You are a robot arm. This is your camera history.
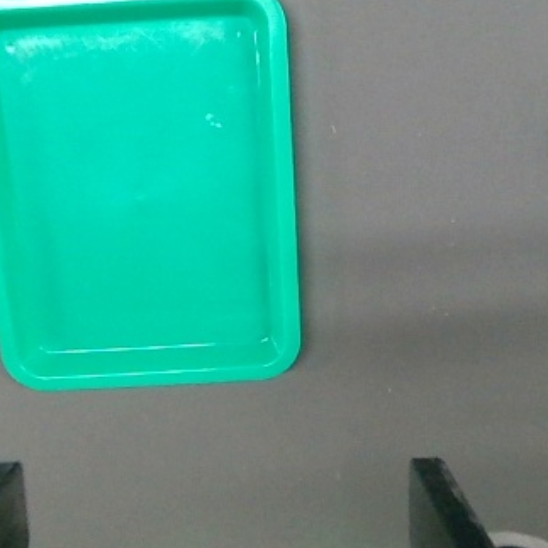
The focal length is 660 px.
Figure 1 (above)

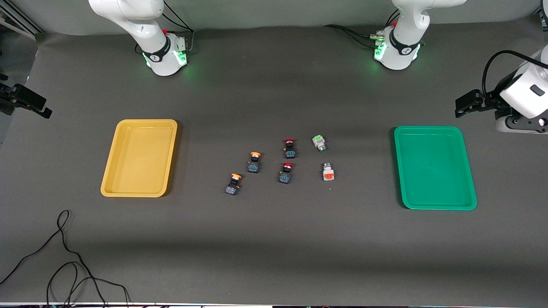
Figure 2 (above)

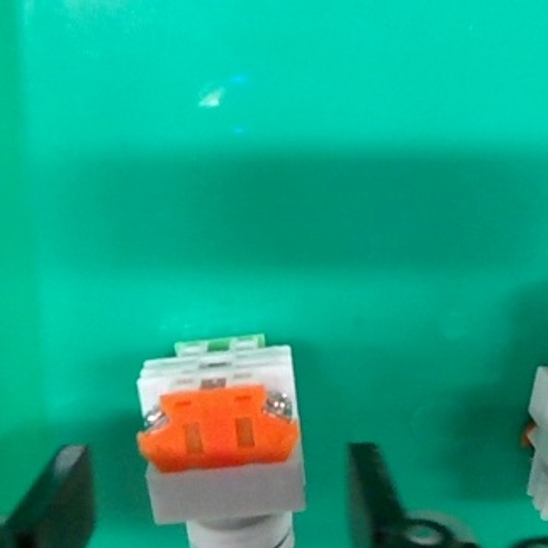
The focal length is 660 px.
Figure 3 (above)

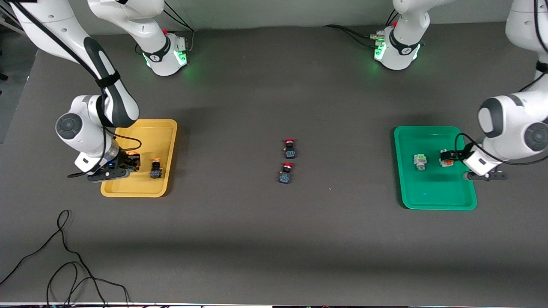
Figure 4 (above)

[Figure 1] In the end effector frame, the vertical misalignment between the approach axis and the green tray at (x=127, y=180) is 90 millimeters up.
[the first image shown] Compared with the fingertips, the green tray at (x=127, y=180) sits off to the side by 105 millimeters left.
